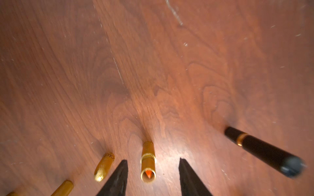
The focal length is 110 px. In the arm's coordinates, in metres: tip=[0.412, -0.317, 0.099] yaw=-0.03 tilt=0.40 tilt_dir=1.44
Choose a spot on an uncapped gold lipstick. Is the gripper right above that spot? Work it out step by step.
Uncapped gold lipstick: pixel (148, 163)
Going straight down, the gripper lands at: (152, 130)
Offset right in the picture ≈ -0.006 m
Offset up in the picture ≈ -0.020 m
Picture right, in the arm's axes = (cos(yaw), sin(yaw)) = (cos(-0.03), sin(-0.03)) = (1.000, -0.030)
Picture up, in the arm's axes = (-sin(yaw), cos(yaw)) = (0.030, 1.000)
Move = offset right × picture right + offset up × picture up = -0.006 × (1.000, -0.030) + (-0.020) × (0.030, 1.000) = (-0.007, -0.020) m
New position = tip + move = (0.412, -0.317) + (-0.007, -0.020) = (0.405, -0.337) m
Distance to move = √((-0.007)² + (-0.020)²) = 0.021 m
Lined up (within 0.02 m)? 0.021 ≥ 0.02, so no
